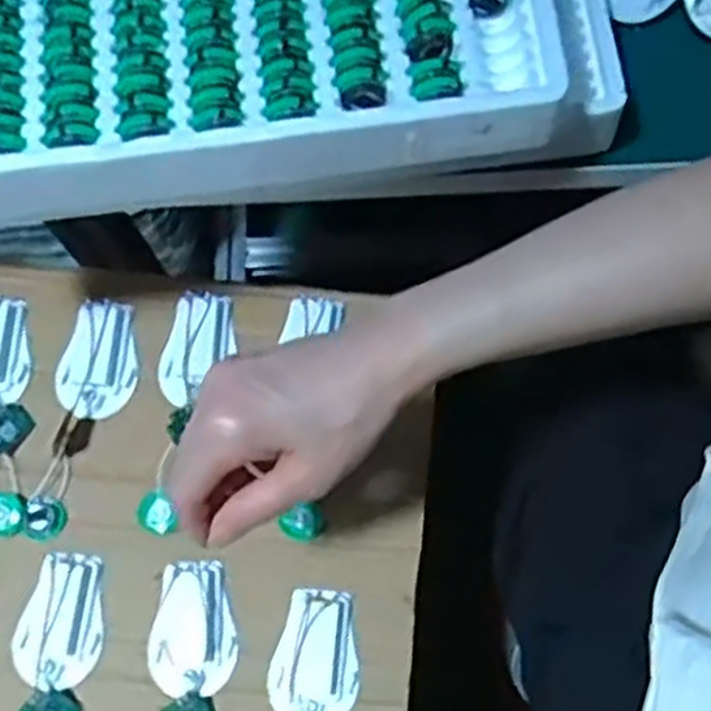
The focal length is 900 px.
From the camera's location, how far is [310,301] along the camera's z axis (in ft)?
1.981

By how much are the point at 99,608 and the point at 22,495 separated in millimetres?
91

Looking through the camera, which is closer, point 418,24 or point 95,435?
point 418,24

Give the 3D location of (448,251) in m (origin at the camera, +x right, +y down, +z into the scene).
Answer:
(0.119, -0.128, 1.133)

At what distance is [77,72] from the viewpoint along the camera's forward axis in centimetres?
44.0

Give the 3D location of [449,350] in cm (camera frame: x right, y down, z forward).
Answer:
(4.3, -0.1, 40.4)

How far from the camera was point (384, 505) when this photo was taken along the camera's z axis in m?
0.573

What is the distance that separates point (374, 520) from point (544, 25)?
12.16 inches

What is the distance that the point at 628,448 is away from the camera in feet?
1.712

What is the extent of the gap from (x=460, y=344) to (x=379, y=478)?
0.193 meters

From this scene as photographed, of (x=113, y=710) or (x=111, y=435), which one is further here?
(x=111, y=435)

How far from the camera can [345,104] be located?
433 millimetres

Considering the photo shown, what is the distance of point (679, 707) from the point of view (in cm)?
25.8

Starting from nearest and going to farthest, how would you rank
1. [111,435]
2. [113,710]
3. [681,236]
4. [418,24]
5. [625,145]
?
[681,236]
[418,24]
[625,145]
[113,710]
[111,435]

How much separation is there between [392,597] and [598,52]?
33.4 centimetres

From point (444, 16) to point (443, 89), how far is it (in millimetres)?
39

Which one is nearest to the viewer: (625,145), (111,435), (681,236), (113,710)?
(681,236)

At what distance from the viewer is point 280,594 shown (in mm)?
562

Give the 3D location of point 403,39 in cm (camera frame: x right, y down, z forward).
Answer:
(2.4, -14.9, 43.4)

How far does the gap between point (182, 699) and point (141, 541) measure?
0.104m

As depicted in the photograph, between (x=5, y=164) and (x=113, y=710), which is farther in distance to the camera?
(x=113, y=710)

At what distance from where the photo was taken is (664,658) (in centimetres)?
27.3

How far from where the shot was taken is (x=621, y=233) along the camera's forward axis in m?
0.398
